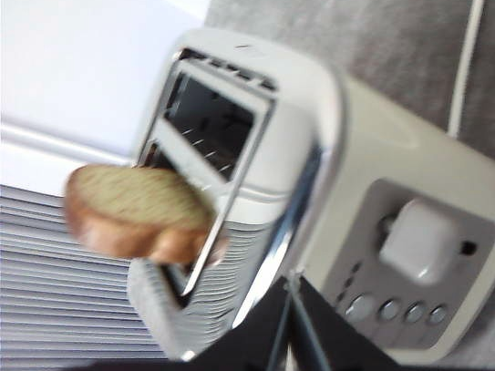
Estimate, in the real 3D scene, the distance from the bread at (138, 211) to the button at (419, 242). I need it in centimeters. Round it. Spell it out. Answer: fifteen centimetres
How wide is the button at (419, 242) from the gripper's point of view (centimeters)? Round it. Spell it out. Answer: three centimetres
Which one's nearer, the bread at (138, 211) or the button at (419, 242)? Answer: the button
